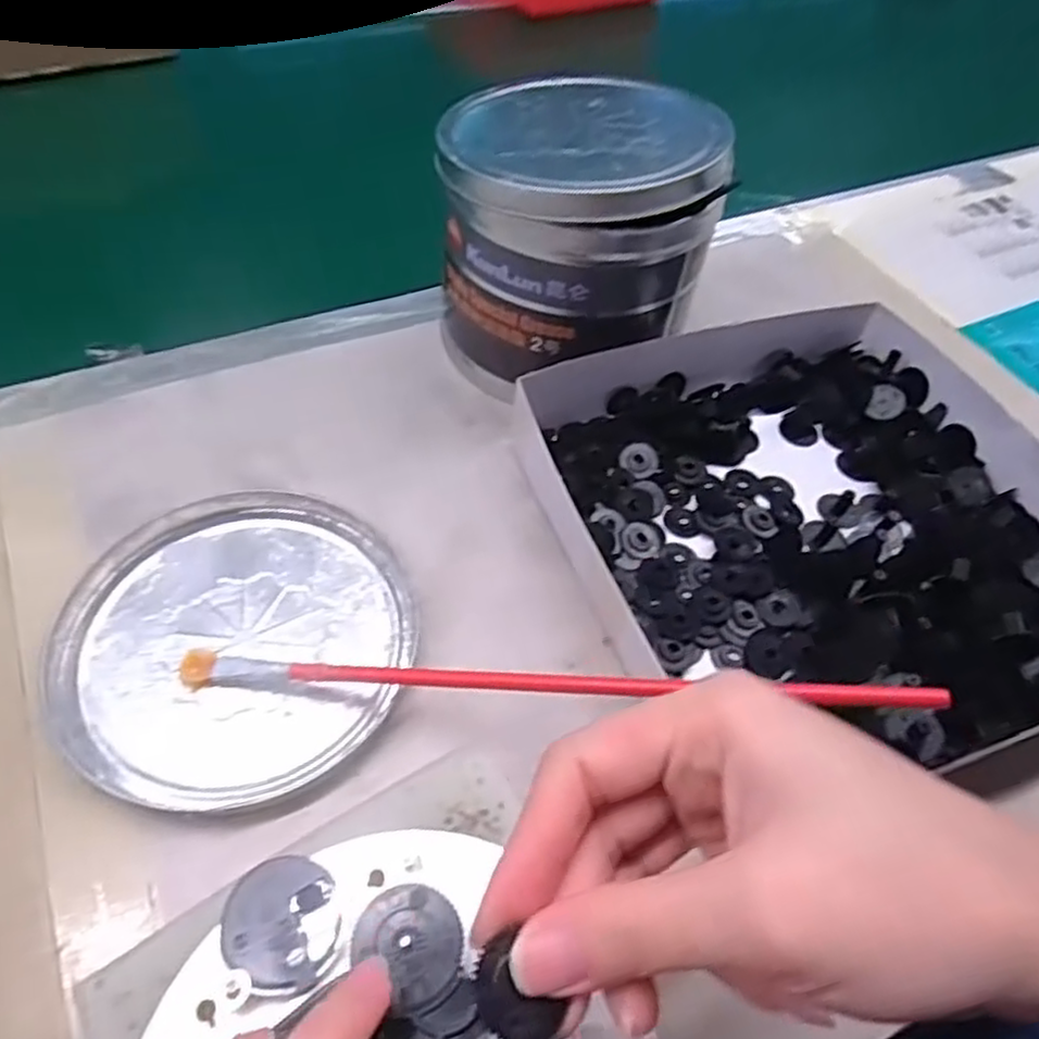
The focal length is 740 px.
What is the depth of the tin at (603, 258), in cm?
36.0
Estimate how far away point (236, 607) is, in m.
0.28
